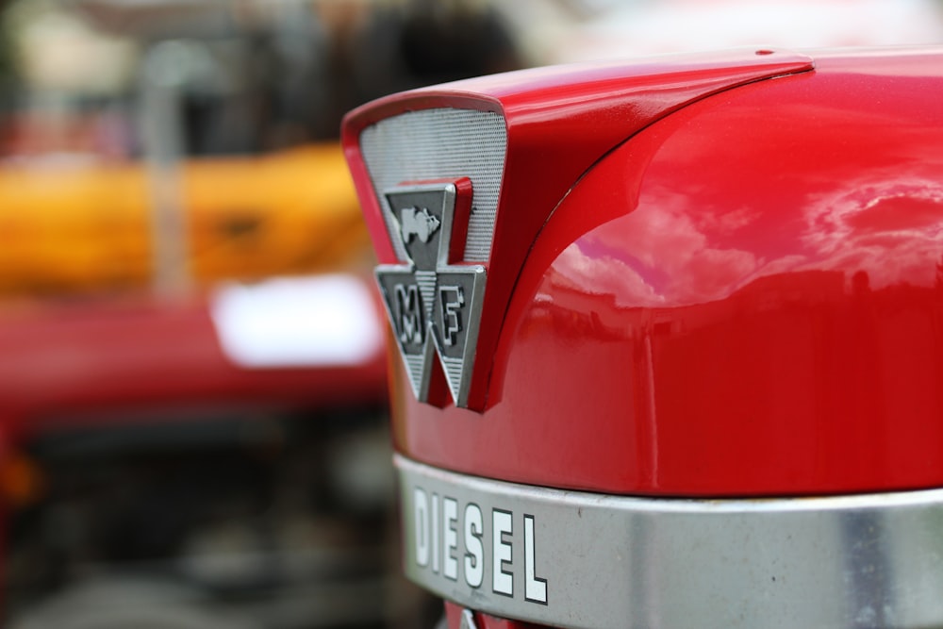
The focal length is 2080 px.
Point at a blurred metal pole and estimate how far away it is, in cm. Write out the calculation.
Location: (166, 167)
Endpoints: (160, 42), (170, 299)
Apparent span = √((170 - 160)² + (299 - 42)²) = 257 px
Physical span ≈ 43.0 cm
Distance from the camera = focal length × physical span / apparent span = 2080 × 43.0 / 257 = 348.0 cm
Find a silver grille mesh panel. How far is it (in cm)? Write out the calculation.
Location: (439, 161)
Endpoints: (372, 125), (496, 193)
Apparent span = √((496 - 372)² + (193 - 125)²) = 141 px
Physical span ≈ 8.1 cm
Distance from the camera = focal length × physical span / apparent span = 2080 × 8.1 / 141 = 119.5 cm
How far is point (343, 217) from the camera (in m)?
3.476
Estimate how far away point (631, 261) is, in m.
1.096
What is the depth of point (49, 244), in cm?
354.8
